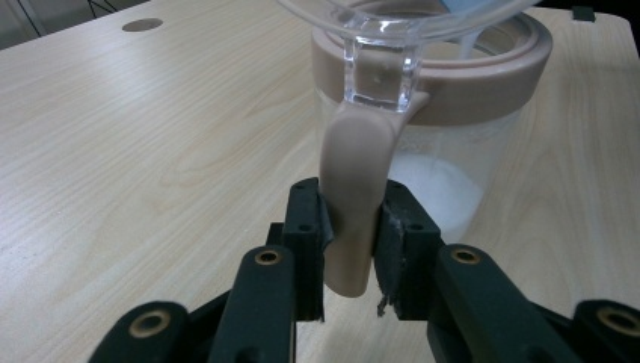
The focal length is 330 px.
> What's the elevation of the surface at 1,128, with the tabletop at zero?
0.0 cm.
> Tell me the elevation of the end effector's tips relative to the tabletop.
5.0 cm.
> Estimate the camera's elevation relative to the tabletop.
13.3 cm.
